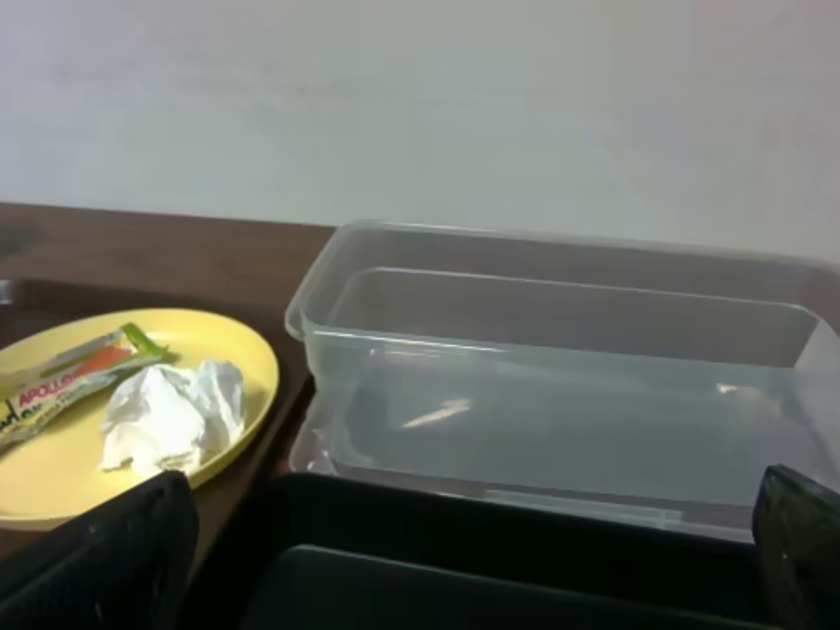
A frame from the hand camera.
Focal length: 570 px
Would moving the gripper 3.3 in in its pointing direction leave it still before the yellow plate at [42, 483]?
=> Yep.
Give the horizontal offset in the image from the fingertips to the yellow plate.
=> Left by 8.7 in.
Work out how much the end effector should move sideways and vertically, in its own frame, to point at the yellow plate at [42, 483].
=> Left by 8.7 in / down by 5.2 in.
